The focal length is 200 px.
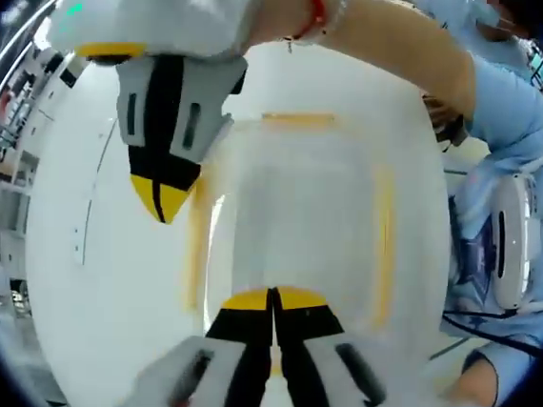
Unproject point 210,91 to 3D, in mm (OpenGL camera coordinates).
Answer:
(-29, 53, -82)

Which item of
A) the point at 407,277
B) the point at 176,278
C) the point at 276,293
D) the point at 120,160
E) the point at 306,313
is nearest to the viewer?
the point at 306,313

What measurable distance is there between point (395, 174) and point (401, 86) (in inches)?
6.76

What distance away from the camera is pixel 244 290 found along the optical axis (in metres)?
0.201

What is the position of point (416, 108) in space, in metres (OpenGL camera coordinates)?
(0.226, 0.144, -0.226)

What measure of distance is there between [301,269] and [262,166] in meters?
0.122

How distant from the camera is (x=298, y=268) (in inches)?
7.87

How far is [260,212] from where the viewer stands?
21.8 centimetres

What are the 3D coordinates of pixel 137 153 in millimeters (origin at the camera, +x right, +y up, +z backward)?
(-87, 31, -108)

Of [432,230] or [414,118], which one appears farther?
[414,118]

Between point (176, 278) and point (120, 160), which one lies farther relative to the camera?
point (120, 160)

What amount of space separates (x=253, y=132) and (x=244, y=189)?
7.6 centimetres

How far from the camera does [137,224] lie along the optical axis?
0.235m

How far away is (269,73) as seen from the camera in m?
0.267

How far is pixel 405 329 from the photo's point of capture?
0.164 m

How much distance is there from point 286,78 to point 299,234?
22.6 centimetres

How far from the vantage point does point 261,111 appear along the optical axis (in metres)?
0.249

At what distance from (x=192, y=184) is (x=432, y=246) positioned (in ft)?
0.858

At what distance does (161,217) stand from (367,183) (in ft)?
0.691

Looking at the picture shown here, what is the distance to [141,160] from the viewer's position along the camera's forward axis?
11.1cm

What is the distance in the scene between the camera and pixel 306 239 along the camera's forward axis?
0.675ft

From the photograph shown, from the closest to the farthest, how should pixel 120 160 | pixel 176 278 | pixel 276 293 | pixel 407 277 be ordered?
pixel 276 293
pixel 407 277
pixel 176 278
pixel 120 160

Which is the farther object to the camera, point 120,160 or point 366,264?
point 120,160
